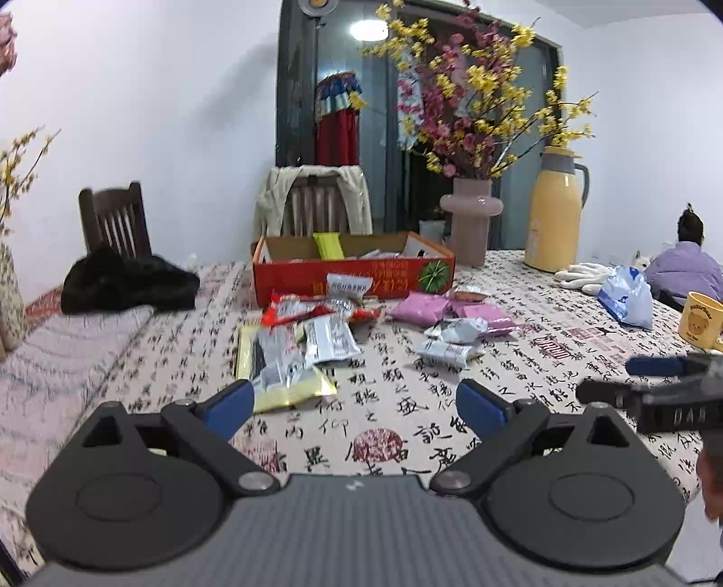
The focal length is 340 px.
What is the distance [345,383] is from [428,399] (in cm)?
8.2

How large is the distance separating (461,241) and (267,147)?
1506 millimetres

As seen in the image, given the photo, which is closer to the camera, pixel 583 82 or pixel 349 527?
pixel 349 527

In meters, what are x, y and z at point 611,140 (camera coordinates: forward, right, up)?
(2.127, 2.292, 1.427)

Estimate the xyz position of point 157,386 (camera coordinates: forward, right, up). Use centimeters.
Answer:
(29.5, -20.3, -9.0)

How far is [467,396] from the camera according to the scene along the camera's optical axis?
123 millimetres

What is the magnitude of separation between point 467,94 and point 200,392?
710 millimetres

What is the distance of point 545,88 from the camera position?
2071mm

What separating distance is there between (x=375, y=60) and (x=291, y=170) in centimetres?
123.1

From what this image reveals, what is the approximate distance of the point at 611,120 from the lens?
6.823ft

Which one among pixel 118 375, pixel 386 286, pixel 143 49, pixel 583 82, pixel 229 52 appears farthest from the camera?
pixel 583 82

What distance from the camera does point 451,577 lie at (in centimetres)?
3.5

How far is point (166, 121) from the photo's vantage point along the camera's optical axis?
1404 millimetres

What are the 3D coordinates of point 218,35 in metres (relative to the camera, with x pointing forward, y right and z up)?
(1.404, -0.802, 1.544)

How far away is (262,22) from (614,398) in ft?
7.597

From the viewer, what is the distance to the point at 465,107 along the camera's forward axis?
2.016ft

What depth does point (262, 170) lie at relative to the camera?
5.968 ft

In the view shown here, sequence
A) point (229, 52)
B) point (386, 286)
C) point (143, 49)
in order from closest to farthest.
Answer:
point (386, 286) → point (143, 49) → point (229, 52)

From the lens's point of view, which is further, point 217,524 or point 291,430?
point 291,430

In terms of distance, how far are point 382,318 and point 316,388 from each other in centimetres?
20.0

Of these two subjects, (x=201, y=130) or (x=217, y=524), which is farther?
(x=201, y=130)

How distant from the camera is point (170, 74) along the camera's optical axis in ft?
4.206

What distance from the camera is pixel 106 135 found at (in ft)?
3.768
